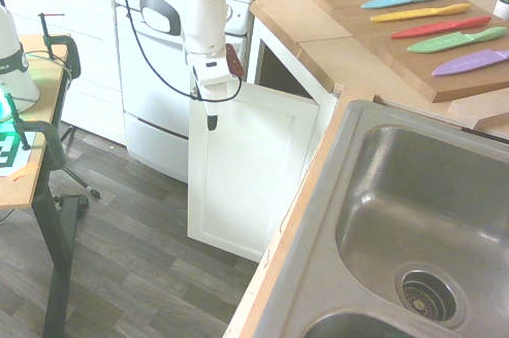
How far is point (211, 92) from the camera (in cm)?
78.8
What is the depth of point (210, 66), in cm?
78.1
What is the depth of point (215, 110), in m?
0.816
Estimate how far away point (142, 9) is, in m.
0.774
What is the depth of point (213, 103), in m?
0.803
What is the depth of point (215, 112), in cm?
82.1
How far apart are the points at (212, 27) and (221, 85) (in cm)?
11.6
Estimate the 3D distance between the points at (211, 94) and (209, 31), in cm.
12.3
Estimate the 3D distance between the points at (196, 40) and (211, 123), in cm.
22.3
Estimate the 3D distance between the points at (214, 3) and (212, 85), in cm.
15.9
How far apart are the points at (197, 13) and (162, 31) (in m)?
0.092
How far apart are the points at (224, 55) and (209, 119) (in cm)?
16.7
